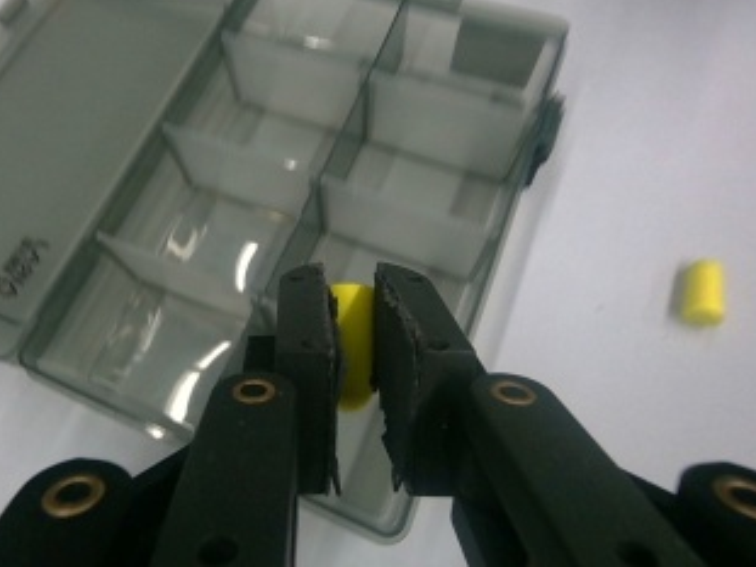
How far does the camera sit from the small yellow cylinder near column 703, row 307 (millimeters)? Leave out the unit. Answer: 188
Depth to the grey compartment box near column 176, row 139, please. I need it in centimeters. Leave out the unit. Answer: 20.1
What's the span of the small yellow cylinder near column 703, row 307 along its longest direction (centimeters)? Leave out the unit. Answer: 2.4
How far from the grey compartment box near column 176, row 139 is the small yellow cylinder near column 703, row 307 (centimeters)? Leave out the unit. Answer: 20.3
